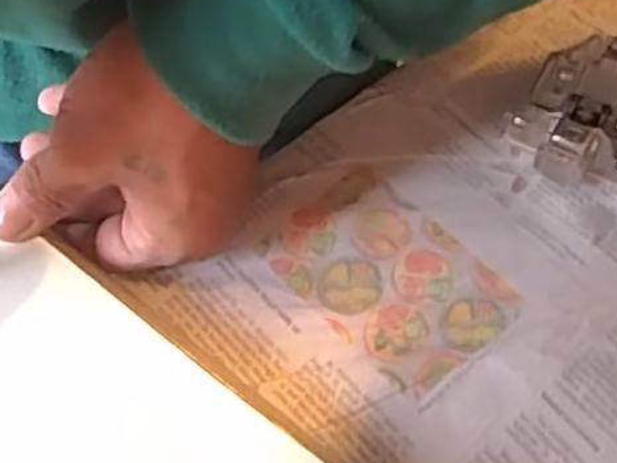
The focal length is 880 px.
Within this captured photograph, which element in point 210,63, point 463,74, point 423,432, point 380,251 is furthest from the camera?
point 463,74

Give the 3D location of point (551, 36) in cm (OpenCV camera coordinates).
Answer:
(11.9, -9.5, 43.0)

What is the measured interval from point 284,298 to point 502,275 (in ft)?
0.29

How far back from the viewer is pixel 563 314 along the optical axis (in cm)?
35.1

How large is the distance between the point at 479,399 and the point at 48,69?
0.22 meters

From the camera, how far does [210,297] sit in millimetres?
362

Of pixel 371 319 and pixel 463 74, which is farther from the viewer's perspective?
pixel 463 74

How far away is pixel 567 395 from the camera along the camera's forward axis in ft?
1.09

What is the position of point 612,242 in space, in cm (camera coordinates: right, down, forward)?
(12.6, 0.4, 36.7)

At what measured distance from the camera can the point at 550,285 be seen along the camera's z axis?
1.170 ft

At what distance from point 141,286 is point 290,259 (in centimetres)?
6.3

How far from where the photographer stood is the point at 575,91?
387 millimetres

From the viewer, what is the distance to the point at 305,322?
0.35m

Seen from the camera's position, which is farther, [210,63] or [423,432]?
[423,432]

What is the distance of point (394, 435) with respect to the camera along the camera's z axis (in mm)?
330

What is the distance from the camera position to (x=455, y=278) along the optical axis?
0.36 m

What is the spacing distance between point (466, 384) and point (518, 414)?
0.073 feet

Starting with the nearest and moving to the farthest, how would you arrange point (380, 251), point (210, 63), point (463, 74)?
point (210, 63) → point (380, 251) → point (463, 74)

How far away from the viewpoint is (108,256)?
0.36 m

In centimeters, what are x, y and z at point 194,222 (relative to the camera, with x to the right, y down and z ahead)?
(-4.2, -0.3, 32.6)

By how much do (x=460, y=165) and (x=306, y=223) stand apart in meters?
0.07

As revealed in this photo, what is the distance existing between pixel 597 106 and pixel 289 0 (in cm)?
17.1
